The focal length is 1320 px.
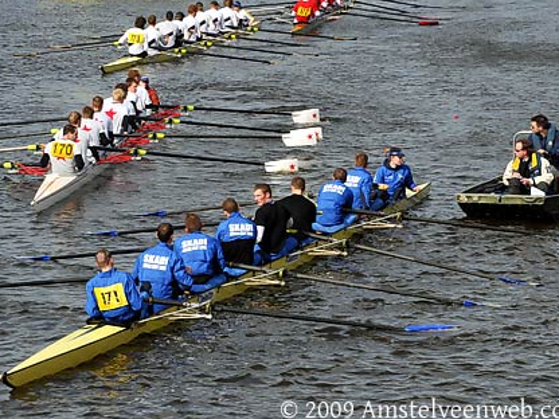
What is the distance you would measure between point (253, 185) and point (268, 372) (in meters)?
13.1

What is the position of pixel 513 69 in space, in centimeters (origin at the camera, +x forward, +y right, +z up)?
(5351, 946, 567)

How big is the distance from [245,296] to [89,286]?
174 inches

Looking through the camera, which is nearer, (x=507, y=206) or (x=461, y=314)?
(x=461, y=314)

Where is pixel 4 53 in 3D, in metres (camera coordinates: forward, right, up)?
(56.13, -11.69, 6.66)

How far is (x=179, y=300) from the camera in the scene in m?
24.1

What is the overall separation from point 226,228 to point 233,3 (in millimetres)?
35846

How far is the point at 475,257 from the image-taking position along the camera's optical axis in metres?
29.3

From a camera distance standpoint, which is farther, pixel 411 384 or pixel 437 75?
pixel 437 75

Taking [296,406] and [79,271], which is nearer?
[296,406]

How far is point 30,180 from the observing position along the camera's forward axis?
35.6 metres

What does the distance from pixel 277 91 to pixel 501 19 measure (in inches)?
830

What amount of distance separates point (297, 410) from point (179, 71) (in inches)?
1272

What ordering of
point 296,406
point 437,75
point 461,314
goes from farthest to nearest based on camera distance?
point 437,75 → point 461,314 → point 296,406

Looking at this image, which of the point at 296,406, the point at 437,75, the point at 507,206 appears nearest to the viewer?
the point at 296,406

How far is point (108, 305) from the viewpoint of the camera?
22610 mm

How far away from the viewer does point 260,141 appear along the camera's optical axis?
135ft

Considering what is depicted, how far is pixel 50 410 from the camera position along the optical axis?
811 inches

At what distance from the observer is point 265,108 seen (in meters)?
45.6

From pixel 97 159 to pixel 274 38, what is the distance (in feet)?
86.4

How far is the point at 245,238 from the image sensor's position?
25.4m

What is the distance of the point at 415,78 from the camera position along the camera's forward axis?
51.5 m

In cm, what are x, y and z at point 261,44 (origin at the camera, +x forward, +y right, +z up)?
(5807, -80, 723)
